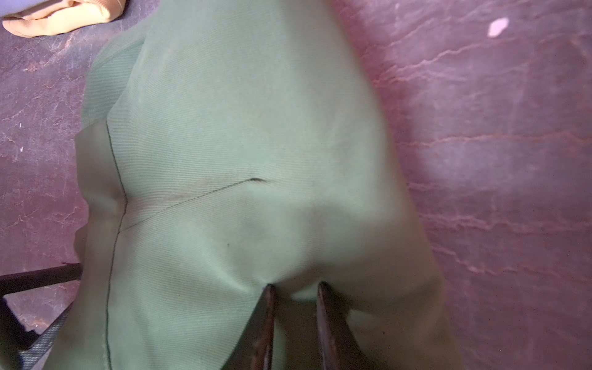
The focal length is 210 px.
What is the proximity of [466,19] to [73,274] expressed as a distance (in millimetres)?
261

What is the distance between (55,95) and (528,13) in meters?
0.366

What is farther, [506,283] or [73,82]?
[73,82]

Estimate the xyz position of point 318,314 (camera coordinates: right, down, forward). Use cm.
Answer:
(1.1, 5.3, 8.8)

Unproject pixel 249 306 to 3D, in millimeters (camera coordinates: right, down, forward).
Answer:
(-20, 55, 96)

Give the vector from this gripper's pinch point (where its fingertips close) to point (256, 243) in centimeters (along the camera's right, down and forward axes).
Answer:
(-1.6, -2.3, 0.1)

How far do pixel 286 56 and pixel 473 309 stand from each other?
0.118 meters

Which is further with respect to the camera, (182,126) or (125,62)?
(125,62)

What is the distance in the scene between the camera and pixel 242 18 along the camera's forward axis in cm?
8.8

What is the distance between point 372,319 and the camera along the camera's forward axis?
84 millimetres

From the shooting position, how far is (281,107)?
0.281 ft

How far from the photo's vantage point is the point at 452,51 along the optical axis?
9.0 centimetres

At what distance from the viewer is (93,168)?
135 mm

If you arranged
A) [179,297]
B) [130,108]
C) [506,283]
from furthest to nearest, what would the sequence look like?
[130,108], [179,297], [506,283]

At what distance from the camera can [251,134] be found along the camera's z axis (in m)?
0.090

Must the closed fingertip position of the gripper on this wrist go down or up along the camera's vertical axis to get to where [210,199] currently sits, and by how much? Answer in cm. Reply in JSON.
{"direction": "up", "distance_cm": 4.2}

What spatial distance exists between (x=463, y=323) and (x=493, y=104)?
3.21 inches

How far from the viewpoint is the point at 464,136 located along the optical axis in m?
0.086

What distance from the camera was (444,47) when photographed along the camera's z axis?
9.1 cm

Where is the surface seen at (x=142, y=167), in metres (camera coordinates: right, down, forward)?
(-0.085, -0.006, 0.118)

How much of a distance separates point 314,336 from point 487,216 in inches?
3.28

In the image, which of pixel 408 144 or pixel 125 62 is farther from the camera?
pixel 125 62

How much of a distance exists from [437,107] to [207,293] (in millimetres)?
131

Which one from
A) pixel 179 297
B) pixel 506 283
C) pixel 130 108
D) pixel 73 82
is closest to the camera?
pixel 506 283

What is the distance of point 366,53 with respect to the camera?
4.03 inches

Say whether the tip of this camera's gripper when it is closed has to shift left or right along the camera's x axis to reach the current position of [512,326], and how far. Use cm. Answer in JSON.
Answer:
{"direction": "right", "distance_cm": 8.1}

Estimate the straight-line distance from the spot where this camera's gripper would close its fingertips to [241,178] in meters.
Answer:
0.055
